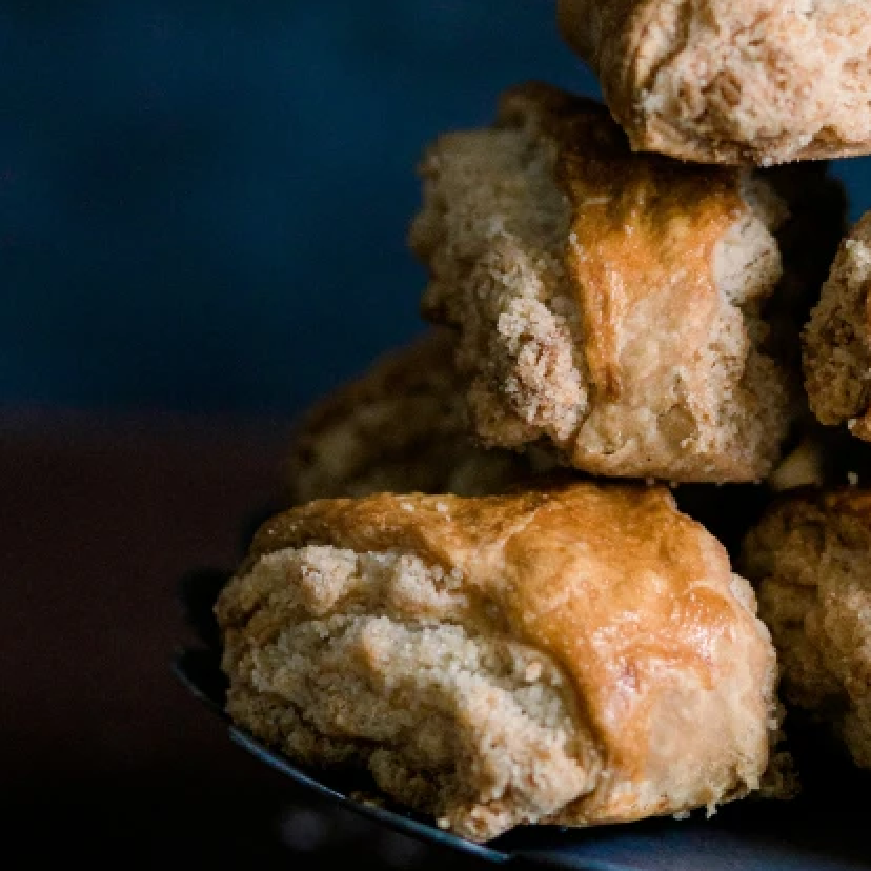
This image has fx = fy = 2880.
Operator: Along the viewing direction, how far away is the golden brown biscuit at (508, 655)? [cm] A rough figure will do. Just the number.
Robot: 30
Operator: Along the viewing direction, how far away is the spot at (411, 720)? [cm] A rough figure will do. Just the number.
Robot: 30
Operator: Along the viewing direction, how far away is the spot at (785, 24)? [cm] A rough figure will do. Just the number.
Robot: 30
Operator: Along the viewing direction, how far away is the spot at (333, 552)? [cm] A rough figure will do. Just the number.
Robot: 31
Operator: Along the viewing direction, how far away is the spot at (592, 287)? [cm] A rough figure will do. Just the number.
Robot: 31
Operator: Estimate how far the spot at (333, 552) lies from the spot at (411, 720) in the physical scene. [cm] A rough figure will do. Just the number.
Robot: 2
